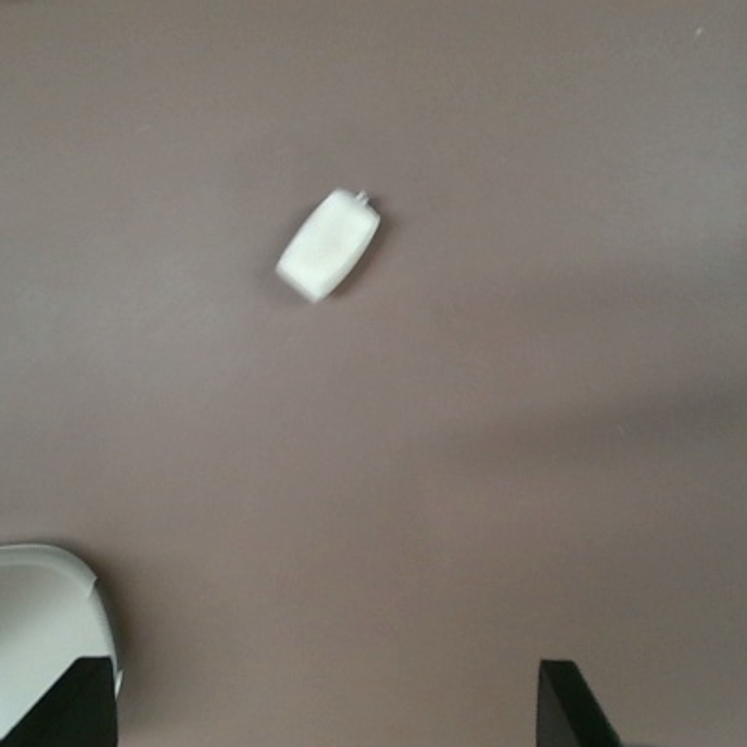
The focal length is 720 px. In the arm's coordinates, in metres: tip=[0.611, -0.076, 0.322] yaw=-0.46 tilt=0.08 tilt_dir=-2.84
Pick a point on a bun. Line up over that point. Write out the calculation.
Bun: pixel (329, 247)
Going straight down, the gripper lands at: (382, 455)
Offset right in the picture ≈ -0.028 m
Offset up in the picture ≈ 0.132 m
Picture right, in the arm's axes = (cos(yaw), sin(yaw)) = (cos(-0.46), sin(-0.46)) = (0.896, -0.444)
Picture up, in the arm's axes = (-sin(yaw), cos(yaw)) = (0.444, 0.896)
Move = offset right × picture right + offset up × picture up = -0.028 × (0.896, -0.444) + 0.132 × (0.444, 0.896) = (0.034, 0.131) m
Goal = tip + move = (0.611, -0.076) + (0.034, 0.131) = (0.645, 0.055) m
Distance to move = √(0.034² + 0.131²) = 0.135 m
Lined up to begin with (within 0.02 m)? 0.135 ≥ 0.02, so no
